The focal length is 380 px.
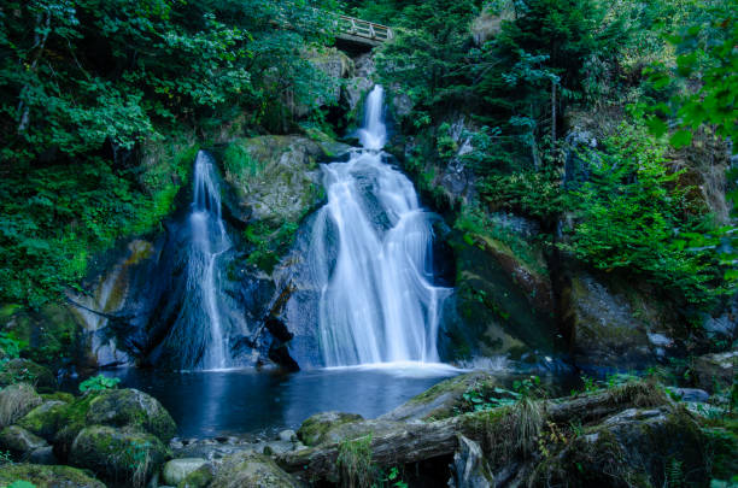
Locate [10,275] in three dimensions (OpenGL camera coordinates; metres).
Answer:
(-6.72, -0.59, -7.16)

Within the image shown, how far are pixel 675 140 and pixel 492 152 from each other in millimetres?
10690

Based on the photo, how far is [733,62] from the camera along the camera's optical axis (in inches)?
60.4

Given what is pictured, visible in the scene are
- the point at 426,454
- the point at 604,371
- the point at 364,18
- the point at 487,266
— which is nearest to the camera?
the point at 426,454

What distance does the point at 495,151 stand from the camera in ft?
38.7

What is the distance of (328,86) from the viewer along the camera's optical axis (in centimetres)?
1323

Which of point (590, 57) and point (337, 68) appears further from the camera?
point (337, 68)

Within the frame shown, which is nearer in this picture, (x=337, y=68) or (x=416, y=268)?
(x=416, y=268)

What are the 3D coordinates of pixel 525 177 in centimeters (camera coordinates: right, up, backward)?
(463, 197, -1133)

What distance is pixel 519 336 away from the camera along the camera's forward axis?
29.4ft

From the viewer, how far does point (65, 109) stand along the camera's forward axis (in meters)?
7.36

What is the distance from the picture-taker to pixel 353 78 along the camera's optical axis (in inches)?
674

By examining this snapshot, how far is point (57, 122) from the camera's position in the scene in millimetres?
7754

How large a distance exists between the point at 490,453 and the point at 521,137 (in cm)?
1069

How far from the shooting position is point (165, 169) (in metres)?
10.4

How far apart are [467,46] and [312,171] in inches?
285

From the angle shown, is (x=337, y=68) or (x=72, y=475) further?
(x=337, y=68)

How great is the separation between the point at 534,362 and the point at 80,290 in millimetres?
9922

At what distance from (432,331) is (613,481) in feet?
23.7

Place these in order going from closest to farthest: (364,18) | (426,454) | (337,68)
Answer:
(426,454) < (337,68) < (364,18)

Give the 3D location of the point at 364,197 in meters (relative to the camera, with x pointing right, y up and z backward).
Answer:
(-0.13, 1.46, -11.84)

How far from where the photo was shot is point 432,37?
12.8 m

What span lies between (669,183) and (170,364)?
12.4m
